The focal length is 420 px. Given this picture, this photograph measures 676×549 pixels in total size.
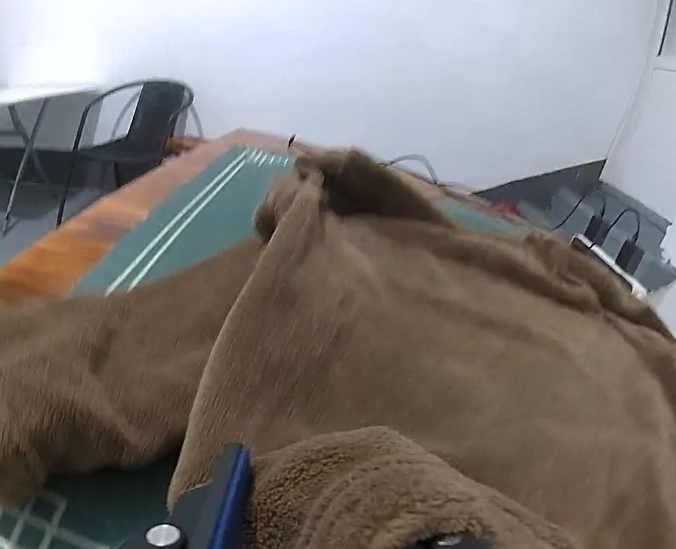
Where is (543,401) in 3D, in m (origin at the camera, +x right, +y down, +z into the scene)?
(0.147, 0.084, 0.262)

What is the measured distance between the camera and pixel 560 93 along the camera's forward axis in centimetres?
191.8

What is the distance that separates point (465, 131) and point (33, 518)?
226.4 centimetres

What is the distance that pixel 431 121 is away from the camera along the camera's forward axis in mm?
2037

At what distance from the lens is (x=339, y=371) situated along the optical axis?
0.737ft

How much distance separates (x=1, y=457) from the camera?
0.087 m

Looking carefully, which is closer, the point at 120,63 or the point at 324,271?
the point at 324,271

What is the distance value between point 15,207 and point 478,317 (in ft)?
7.954

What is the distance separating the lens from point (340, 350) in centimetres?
23.6

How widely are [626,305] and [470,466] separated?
1.397 ft

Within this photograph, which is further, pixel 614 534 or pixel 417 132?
pixel 417 132

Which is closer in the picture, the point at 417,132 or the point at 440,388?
the point at 440,388

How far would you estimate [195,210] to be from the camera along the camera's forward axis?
0.431 meters

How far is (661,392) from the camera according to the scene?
0.338m

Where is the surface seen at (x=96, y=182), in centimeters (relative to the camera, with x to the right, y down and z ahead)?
(-142.0, -60.9, 219.9)

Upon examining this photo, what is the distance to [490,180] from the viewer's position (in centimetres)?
217.3

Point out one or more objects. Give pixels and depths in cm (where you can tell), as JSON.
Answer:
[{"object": "brown fleece garment", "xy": [448, 347], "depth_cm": 28.6}, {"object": "table stand black chairs", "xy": [133, 134], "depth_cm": 192.4}, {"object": "folding table", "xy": [3, 94]}]

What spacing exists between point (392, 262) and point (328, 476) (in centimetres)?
28.7
